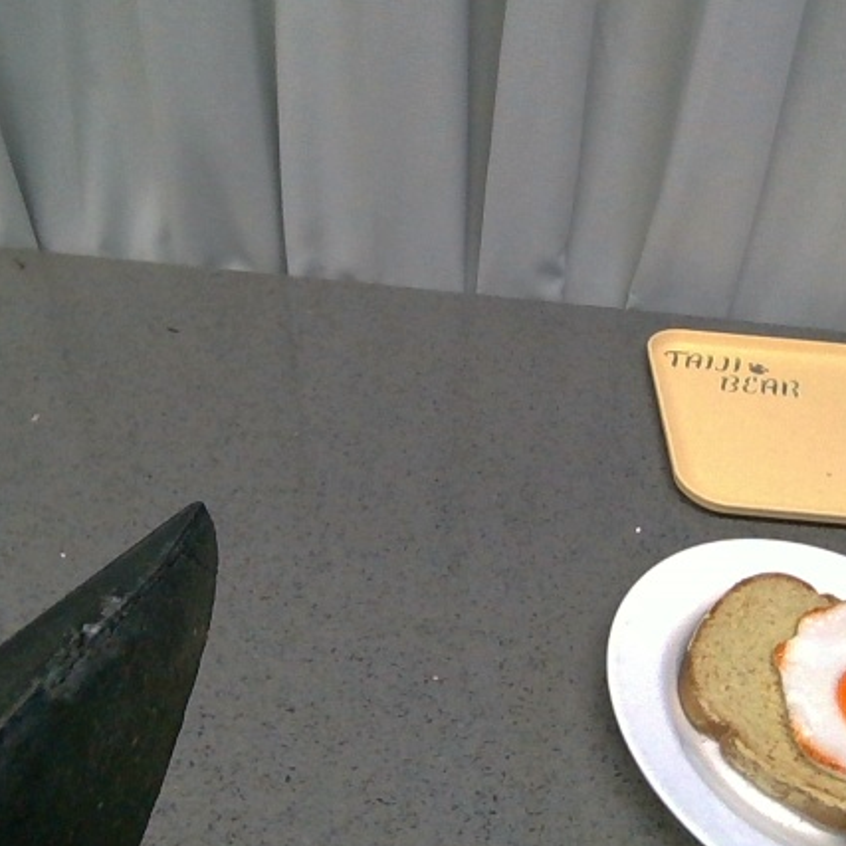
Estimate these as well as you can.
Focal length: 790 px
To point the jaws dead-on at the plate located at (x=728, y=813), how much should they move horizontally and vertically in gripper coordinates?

right 101 millimetres, down 251 millimetres

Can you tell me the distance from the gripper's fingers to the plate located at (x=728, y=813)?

295 millimetres

